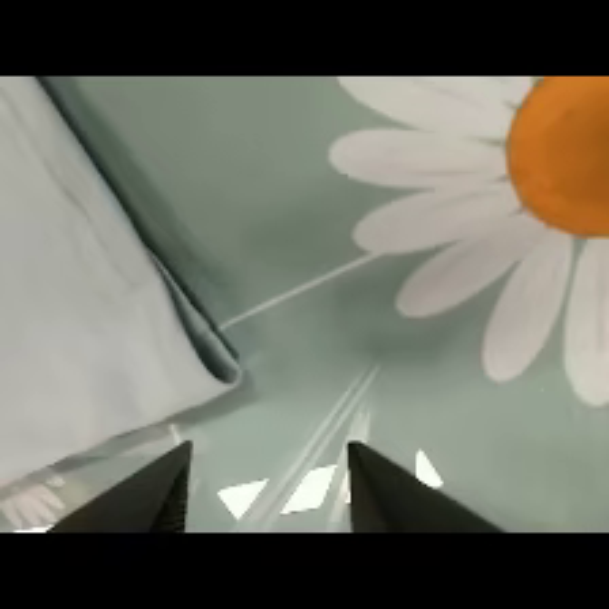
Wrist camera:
The surface at (99, 455) and the surface at (91, 175) sit about 14.1 cm from each other.
Measured from the camera, the surface at (526, 417) is 17.6 cm away.
Along the camera's viewing axis, the surface at (194, 444) is 25.7 cm out.
Straight-line distance, the surface at (401, 251) to the surface at (194, 444): 12.9 cm.
In camera coordinates, the surface at (99, 455) has a depth of 29.6 cm.
Measured in 3D, the distance from the surface at (246, 308) to the surface at (379, 314) is 4.7 cm.
Of the pair the surface at (91, 175) and the surface at (379, 314), the one farther out is the surface at (91, 175).
The surface at (401, 251) is at a depth of 16.9 cm.
